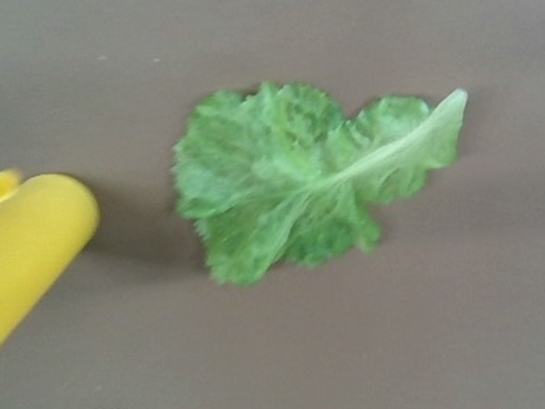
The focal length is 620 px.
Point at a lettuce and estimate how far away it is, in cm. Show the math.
Location: (281, 175)
Endpoints: (176, 183), (423, 183)
Size in pixels = 423 - 176 = 247 px
True size ≈ 13.9 cm
Depth = focal length · true size / size in pixels = 620 · 13.9 / 247 = 34.9 cm
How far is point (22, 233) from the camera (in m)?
0.287
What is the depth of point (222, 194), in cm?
34.4
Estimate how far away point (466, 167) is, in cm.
36.1
